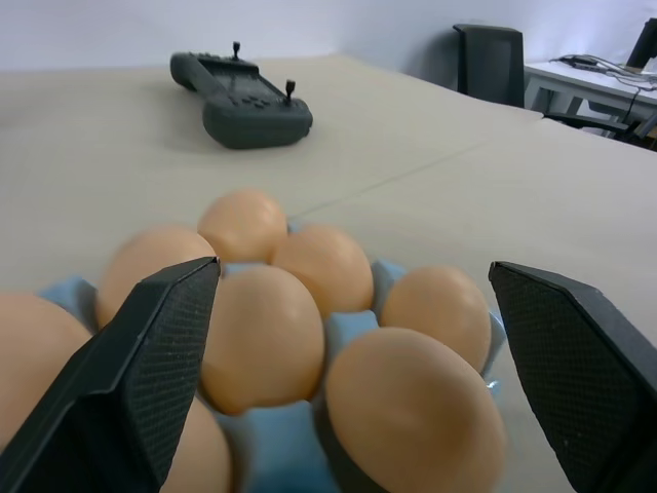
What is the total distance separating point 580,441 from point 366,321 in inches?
3.13

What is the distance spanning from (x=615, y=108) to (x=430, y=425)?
4.810ft

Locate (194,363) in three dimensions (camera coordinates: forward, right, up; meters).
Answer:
(0.088, -0.029, -0.025)

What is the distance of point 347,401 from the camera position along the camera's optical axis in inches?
4.01

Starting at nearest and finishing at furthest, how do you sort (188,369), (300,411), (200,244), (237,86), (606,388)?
(606,388) < (188,369) < (300,411) < (200,244) < (237,86)

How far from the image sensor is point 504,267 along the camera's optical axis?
9.7 cm

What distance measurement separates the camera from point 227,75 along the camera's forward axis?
1.406 feet

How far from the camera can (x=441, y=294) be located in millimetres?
140

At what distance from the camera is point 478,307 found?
14.0 centimetres

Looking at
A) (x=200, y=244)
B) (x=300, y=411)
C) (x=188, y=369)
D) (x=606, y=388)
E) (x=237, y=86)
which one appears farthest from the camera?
(x=237, y=86)

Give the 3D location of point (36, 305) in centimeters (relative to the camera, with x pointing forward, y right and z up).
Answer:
(11.4, -8.3, -1.7)

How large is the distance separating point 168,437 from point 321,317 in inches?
3.13

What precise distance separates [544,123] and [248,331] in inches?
23.70

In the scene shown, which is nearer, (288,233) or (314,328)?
(314,328)

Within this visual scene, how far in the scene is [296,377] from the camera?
0.114 meters

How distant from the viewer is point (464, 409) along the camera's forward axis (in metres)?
0.093

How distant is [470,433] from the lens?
90 millimetres

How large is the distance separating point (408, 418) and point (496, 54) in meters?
1.167

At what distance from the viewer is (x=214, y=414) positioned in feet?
0.355

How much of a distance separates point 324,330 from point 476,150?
0.355m

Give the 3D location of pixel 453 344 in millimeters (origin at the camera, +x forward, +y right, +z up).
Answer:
(133, 41, -32)

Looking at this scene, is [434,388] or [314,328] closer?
[434,388]

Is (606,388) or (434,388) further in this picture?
(434,388)
